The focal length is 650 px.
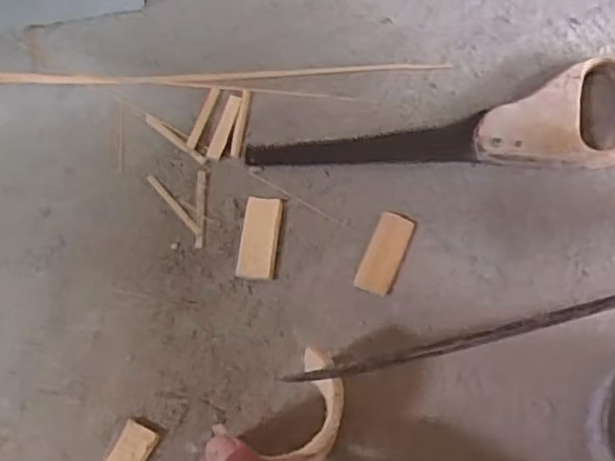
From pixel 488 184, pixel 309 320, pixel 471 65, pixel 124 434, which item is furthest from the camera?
pixel 471 65

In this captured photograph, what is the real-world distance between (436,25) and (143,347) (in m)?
0.369

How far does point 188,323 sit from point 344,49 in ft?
0.880

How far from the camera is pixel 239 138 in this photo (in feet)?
1.674

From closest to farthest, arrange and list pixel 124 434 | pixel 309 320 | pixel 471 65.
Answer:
pixel 124 434, pixel 309 320, pixel 471 65

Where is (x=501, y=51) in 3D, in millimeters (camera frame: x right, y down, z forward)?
(168, -154, 558)

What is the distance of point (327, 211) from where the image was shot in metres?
0.489

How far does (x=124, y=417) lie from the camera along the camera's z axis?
1.372 feet

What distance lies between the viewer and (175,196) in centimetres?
48.8

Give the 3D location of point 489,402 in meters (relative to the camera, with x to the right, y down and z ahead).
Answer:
(0.121, 0.115, 0.429)

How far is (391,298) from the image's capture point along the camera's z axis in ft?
1.505

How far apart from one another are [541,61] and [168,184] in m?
0.333

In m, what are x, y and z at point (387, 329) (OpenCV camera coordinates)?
(0.055, 0.069, 0.449)

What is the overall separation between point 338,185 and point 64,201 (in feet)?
0.679

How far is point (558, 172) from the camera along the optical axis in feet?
1.621

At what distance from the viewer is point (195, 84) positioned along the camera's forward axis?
531 millimetres

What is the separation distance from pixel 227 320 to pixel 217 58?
0.742 feet

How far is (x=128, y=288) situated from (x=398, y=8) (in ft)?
1.113

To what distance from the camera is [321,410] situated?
1.372ft

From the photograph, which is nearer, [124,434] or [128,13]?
[124,434]

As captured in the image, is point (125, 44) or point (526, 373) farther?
point (125, 44)

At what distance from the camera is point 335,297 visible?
1.505 feet
